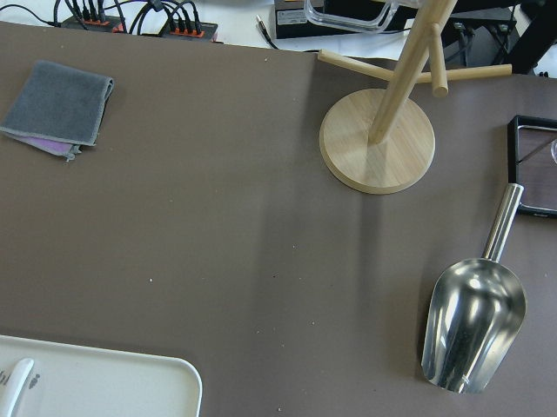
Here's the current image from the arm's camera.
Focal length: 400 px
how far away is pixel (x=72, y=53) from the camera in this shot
Estimated at 59.6 cm.
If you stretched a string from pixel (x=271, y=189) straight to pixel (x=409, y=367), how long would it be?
Close to 26.4 cm.
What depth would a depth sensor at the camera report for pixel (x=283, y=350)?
45.9 cm, roughly.
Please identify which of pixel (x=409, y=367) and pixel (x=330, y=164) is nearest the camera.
I'd say pixel (x=409, y=367).
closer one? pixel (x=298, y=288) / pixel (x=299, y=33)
Pixel (x=298, y=288) is closer.
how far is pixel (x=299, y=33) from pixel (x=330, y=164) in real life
Roughly 31.3 cm in a straight line.
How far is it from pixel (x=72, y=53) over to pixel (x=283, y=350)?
The distance is about 52.0 cm.
